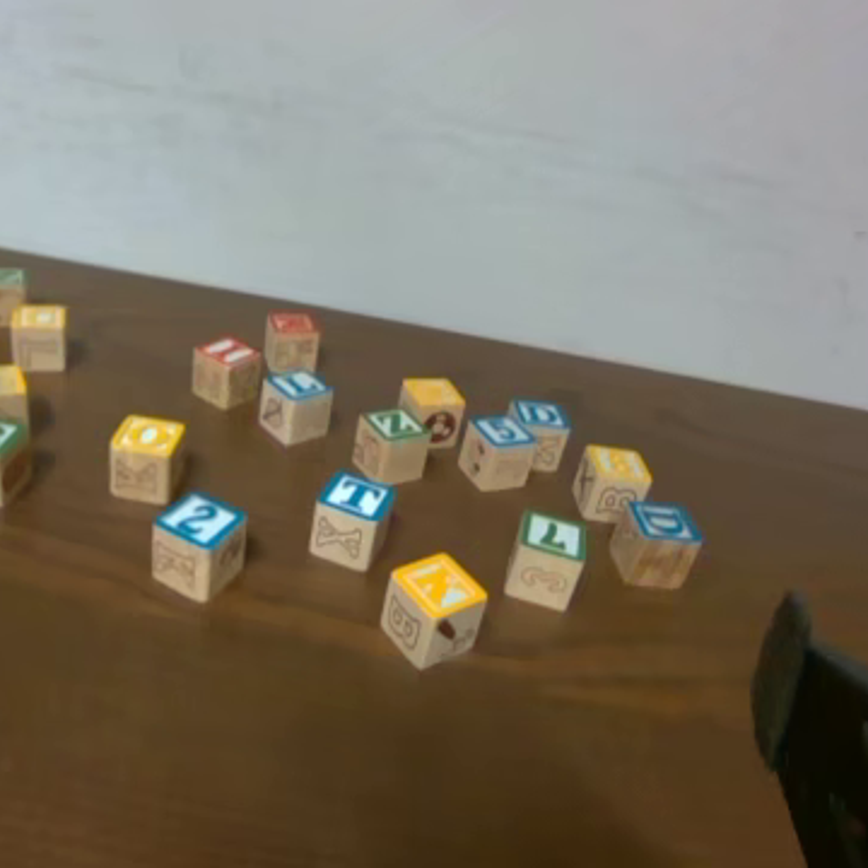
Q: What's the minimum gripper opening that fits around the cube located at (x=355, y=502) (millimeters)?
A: 31
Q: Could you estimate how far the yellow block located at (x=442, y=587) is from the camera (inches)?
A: 12.3
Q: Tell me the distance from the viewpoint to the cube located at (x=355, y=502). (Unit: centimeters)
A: 35.4
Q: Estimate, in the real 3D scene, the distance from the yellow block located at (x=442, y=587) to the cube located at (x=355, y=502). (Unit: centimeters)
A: 6.2
